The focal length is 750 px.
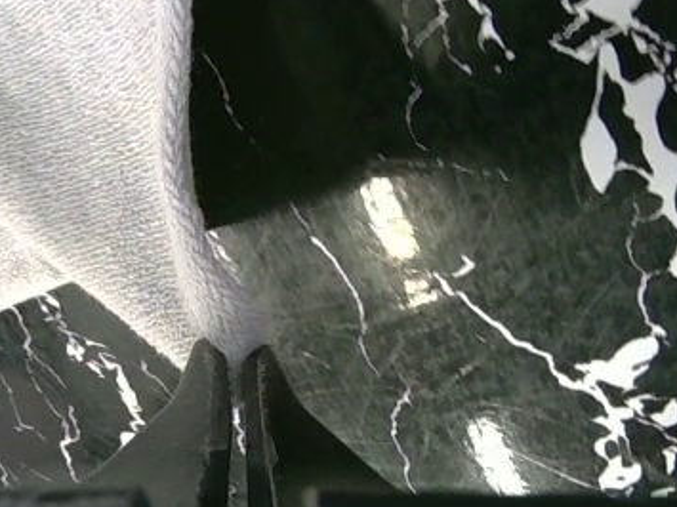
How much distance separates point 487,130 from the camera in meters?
0.163

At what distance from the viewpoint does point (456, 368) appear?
198 millimetres

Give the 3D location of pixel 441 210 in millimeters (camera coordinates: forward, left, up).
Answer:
(175, -23, 10)

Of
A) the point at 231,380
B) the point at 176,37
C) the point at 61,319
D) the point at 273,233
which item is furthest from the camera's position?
the point at 61,319

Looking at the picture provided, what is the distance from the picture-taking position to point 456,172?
6.68 inches

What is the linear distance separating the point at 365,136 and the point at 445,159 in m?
0.018

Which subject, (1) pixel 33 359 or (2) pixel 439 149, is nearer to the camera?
(2) pixel 439 149

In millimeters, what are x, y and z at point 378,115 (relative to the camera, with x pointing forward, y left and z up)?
(168, -8, 31)

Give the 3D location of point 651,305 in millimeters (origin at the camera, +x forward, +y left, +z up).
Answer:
(172, -68, -12)

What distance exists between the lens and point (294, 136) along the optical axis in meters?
0.176

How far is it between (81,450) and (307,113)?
169 mm

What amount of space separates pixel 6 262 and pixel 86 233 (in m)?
0.042

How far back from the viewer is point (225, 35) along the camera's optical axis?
0.552 ft

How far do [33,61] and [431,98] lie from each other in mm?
102

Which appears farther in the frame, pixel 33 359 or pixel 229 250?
pixel 33 359

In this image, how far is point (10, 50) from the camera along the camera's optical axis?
185 millimetres

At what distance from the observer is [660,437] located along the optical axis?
190 millimetres

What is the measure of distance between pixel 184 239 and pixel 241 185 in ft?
0.150

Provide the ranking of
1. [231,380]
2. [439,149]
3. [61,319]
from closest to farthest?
[231,380] → [439,149] → [61,319]

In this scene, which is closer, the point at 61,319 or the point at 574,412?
the point at 574,412

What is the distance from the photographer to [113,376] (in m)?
0.242

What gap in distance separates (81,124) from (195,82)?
36 mm

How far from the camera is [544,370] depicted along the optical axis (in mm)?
190
